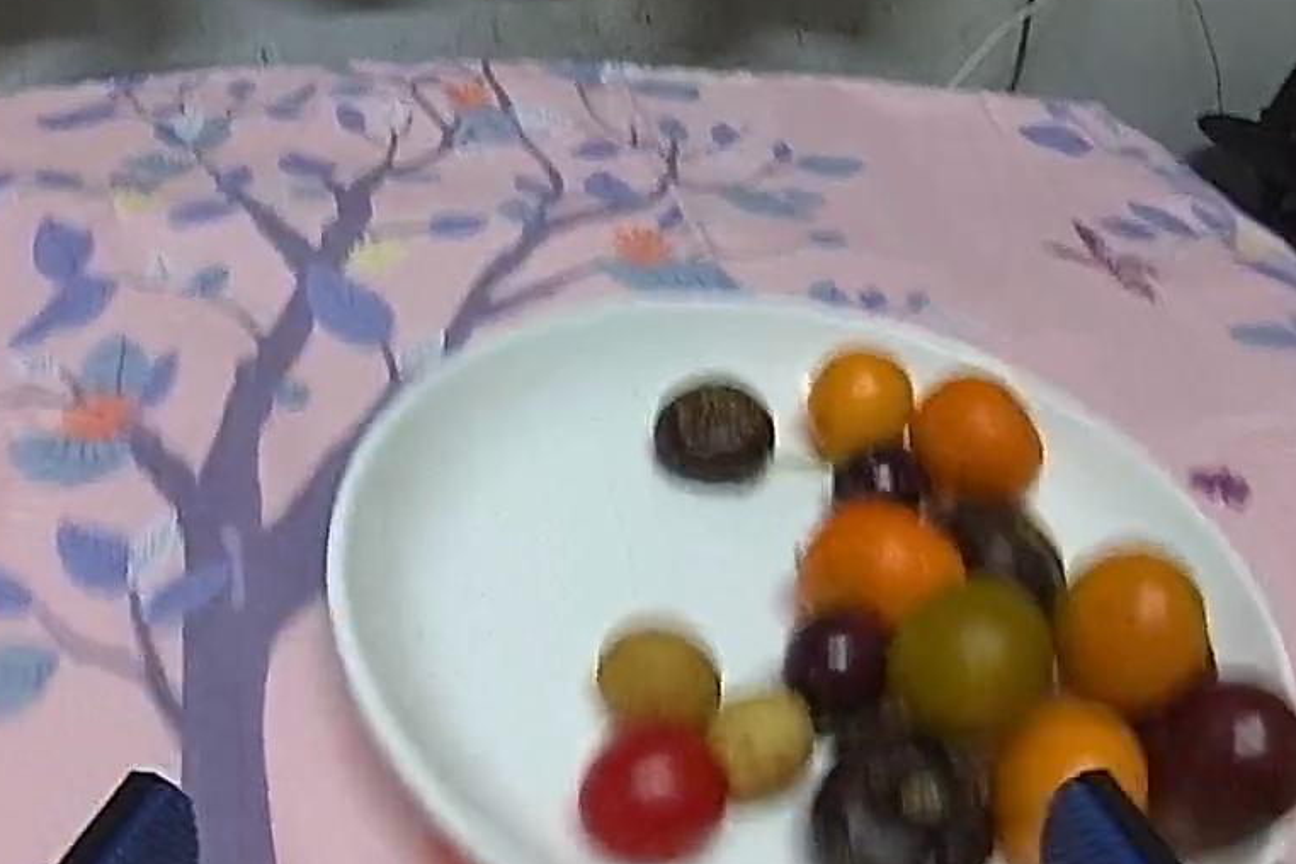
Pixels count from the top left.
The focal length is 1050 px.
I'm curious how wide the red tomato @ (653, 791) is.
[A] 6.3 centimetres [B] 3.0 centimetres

[B]

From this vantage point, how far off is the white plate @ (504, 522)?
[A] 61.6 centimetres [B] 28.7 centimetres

[B]

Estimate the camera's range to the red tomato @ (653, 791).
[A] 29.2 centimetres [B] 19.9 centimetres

[B]

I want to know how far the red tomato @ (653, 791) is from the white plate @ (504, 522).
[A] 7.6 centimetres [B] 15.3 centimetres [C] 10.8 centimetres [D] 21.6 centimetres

[C]

